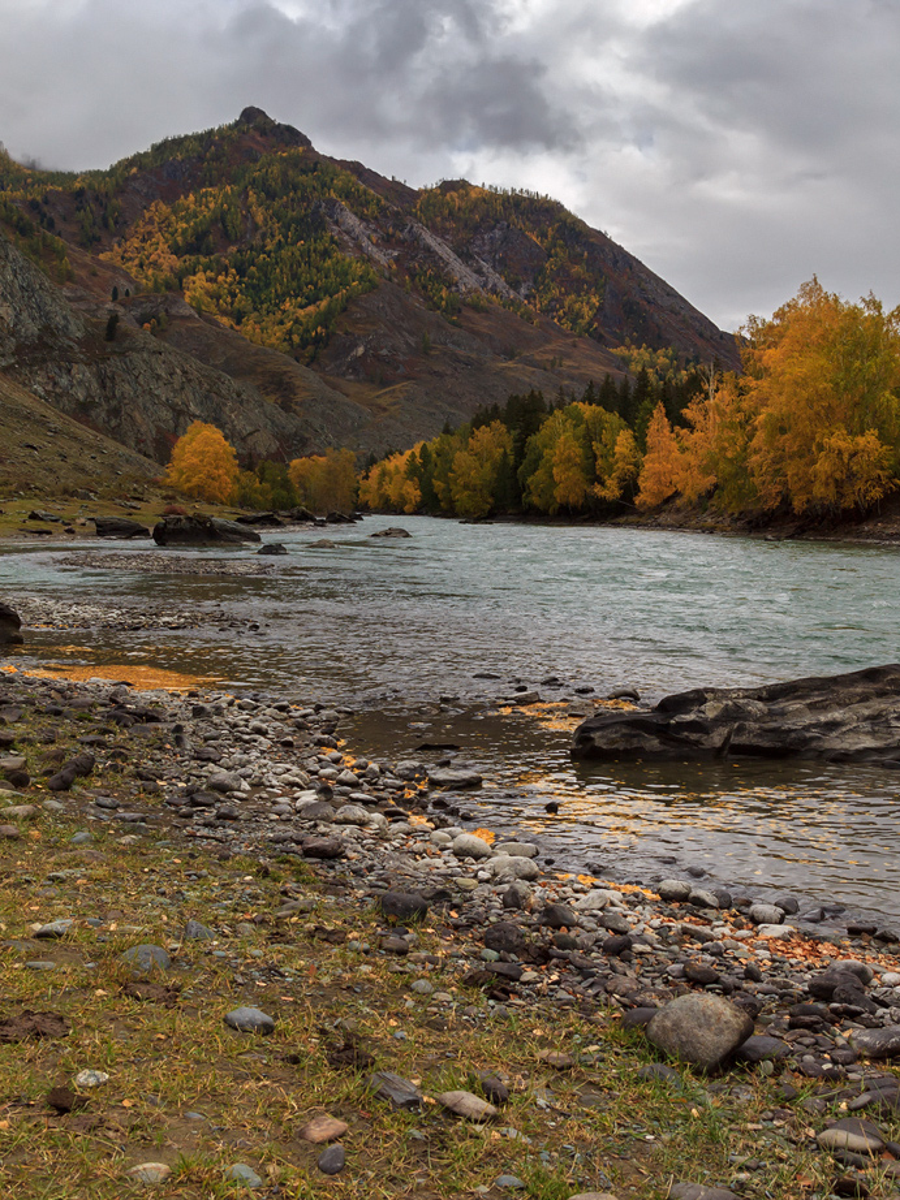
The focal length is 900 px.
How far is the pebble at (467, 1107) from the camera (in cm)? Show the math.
Edge pixels: (438, 1094), (495, 1115)
Physical span ~ 35.1 cm
Span in the image = sqrt((495 - 438)**2 + (1115 - 1094)**2) = 61 px
Depth = focal length * physical span / span in the image = 900 * 35.1 / 61 = 517.9 cm
